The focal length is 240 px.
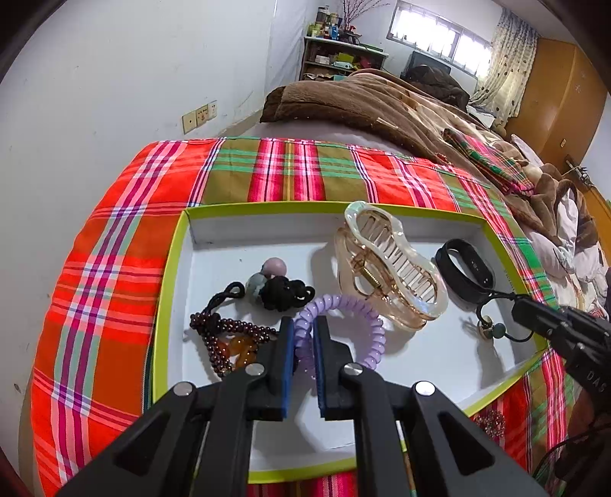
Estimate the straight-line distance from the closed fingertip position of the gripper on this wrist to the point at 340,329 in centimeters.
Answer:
2.5

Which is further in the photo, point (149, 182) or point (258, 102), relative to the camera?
point (258, 102)

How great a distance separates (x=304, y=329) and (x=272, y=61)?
1.749 meters

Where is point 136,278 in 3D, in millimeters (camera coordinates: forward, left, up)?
(136, 117, -11)

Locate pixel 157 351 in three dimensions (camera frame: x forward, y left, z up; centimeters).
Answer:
(8.5, 6.5, -4.0)

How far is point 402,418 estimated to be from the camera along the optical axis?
6.2 centimetres

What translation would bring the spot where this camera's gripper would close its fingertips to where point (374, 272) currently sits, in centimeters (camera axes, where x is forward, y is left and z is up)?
(0.1, -4.2, 2.9)

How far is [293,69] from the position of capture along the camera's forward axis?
148.7 cm

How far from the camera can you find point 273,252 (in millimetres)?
164

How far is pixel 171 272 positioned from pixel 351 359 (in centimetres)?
10.1

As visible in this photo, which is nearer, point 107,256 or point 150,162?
point 107,256

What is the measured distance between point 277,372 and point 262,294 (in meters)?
0.056

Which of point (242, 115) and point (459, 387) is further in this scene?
point (242, 115)

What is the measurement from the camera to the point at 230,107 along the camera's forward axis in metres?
1.036

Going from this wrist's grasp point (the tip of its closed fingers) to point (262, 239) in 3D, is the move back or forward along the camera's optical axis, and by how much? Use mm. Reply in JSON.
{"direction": "forward", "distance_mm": 36}

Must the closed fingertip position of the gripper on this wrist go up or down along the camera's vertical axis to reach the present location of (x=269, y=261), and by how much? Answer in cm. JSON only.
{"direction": "up", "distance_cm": 3.6}

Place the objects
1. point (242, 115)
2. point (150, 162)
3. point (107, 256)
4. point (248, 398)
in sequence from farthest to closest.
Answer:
point (242, 115), point (150, 162), point (107, 256), point (248, 398)

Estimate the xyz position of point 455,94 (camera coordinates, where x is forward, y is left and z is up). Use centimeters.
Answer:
(136.7, -138.8, 152.8)

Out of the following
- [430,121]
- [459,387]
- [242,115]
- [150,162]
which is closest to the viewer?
[459,387]

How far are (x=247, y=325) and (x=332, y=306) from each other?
0.049 metres

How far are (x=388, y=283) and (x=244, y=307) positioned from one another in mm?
85

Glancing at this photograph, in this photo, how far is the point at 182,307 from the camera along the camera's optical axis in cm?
12.5

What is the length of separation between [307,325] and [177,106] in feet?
3.311

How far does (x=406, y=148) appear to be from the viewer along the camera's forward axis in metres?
0.340

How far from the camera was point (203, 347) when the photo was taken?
11.9 centimetres

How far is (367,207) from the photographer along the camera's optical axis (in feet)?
0.493

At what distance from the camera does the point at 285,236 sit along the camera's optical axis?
0.168m
